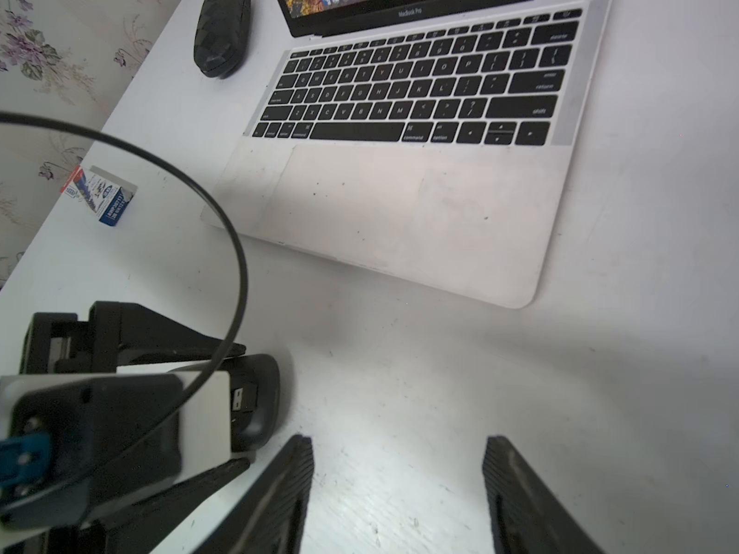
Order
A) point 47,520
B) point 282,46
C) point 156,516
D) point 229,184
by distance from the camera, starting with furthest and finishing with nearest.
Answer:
point 282,46, point 229,184, point 156,516, point 47,520

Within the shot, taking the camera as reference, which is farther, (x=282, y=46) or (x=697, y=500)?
(x=282, y=46)

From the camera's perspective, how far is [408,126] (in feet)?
0.755

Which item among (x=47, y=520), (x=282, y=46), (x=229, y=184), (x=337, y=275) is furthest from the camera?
(x=282, y=46)

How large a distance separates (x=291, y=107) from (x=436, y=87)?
15.1 centimetres

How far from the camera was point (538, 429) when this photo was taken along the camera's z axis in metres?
0.140

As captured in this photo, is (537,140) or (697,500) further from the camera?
(537,140)

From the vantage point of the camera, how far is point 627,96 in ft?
0.544

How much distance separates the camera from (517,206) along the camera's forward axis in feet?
0.569

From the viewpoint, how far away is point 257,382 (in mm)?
199

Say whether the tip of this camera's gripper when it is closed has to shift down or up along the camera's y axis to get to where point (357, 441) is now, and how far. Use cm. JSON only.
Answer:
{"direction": "down", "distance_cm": 3.8}

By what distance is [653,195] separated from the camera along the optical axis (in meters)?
0.146

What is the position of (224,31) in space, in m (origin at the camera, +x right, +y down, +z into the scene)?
(-0.175, -0.279, 0.389)

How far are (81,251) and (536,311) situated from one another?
0.546m

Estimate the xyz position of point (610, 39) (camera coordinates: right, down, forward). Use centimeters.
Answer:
(15.0, -13.8, 18.1)

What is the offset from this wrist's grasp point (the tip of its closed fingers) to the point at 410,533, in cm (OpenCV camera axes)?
(1.3, 6.8, 5.7)

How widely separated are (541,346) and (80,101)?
2.624 feet

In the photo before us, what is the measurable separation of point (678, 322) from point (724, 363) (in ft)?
0.065

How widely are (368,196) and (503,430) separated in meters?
0.163

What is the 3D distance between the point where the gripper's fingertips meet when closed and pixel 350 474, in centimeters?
9.8

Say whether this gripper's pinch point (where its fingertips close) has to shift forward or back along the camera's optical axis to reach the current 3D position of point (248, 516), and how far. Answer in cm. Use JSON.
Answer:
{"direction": "back", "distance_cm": 2.6}

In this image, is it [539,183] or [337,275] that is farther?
[337,275]

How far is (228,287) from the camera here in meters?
0.276

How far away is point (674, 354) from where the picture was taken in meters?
0.125

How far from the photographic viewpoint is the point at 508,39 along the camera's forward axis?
212mm

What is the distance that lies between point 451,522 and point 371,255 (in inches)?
5.68

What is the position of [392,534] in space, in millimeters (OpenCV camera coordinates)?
(12, 121, 156)
